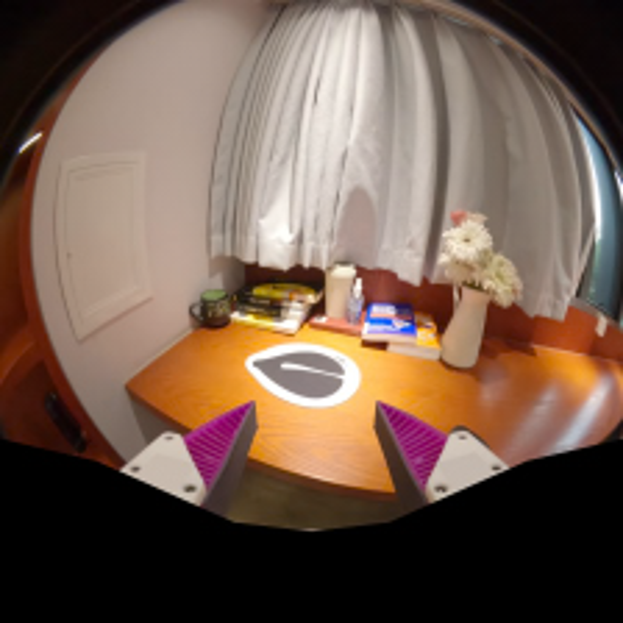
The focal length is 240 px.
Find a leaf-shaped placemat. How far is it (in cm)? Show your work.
Location: (298, 371)
Endpoints: (248, 369), (358, 381)
Apparent span = √((358 − 248)² + (381 − 369)²) = 111 px
Real span ≈ 25.1 cm
Distance from the camera = focal length × real span ÷ apparent span = 240 × 25.1 ÷ 111 = 54.3 cm
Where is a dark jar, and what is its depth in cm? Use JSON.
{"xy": [212, 304], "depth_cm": 64.6}
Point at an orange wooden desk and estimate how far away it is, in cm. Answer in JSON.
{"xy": [418, 396], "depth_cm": 47.3}
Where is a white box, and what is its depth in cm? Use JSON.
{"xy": [340, 293], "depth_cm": 69.9}
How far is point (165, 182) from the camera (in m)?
0.438
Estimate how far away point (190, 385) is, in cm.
46.9
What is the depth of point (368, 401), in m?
0.461
